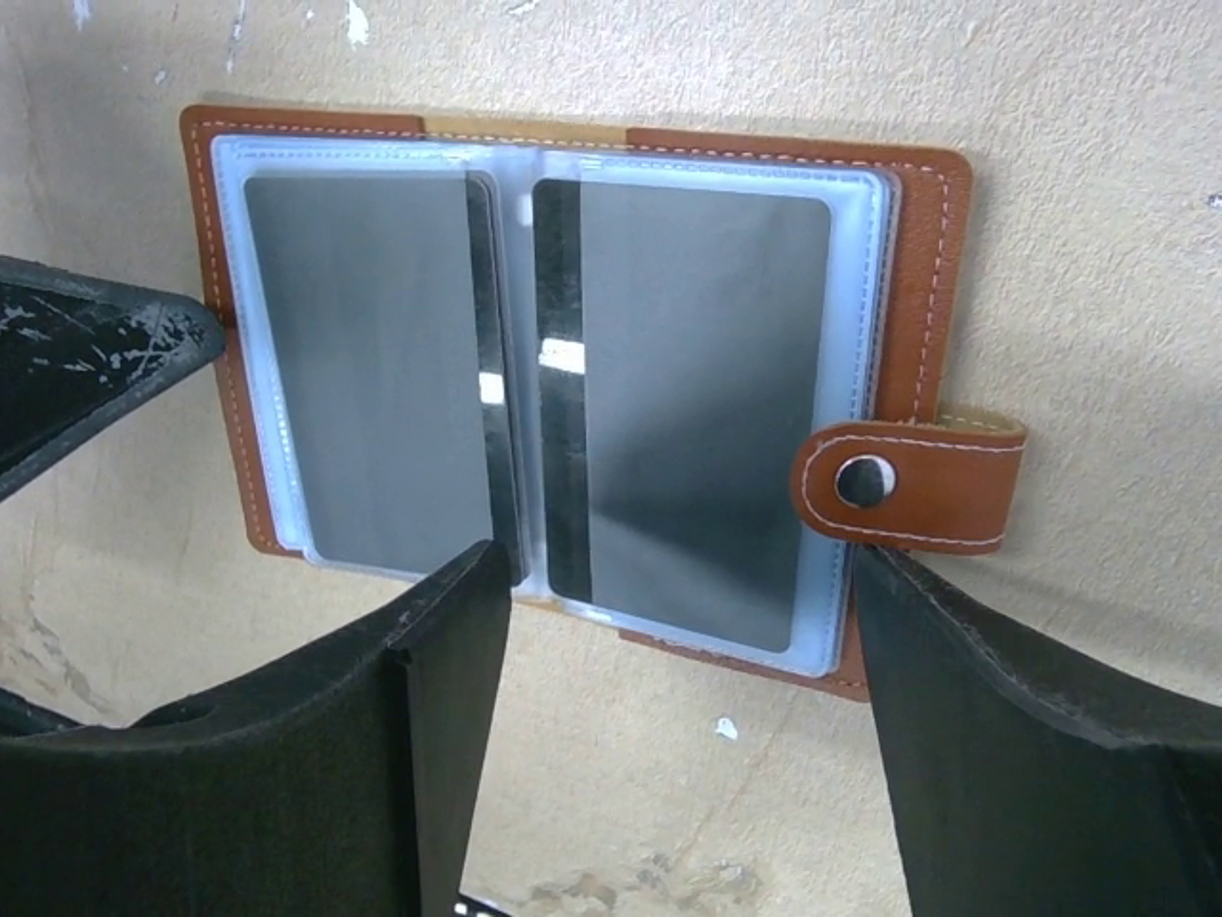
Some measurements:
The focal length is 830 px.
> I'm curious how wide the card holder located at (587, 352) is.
10 centimeters
